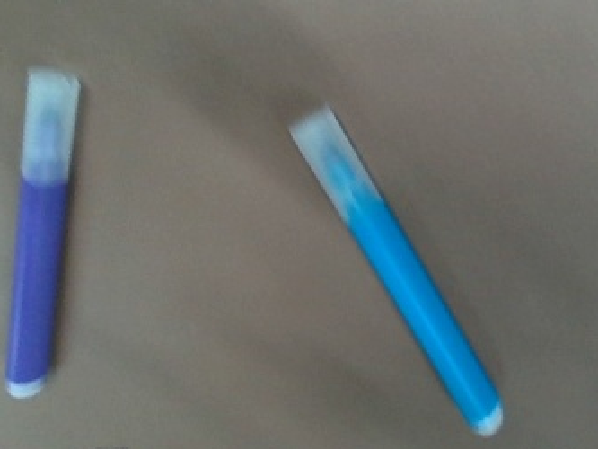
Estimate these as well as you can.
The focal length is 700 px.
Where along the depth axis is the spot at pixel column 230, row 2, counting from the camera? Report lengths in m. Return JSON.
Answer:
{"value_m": 0.221}
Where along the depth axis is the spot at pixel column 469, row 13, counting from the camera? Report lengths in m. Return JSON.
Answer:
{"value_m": 0.206}
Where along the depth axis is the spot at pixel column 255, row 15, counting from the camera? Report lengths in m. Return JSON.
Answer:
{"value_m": 0.221}
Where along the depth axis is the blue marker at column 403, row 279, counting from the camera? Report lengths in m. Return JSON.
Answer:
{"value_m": 0.238}
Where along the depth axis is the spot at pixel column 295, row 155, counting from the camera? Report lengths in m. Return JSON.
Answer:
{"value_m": 0.237}
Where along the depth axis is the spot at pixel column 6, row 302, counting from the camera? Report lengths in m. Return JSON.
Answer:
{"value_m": 0.287}
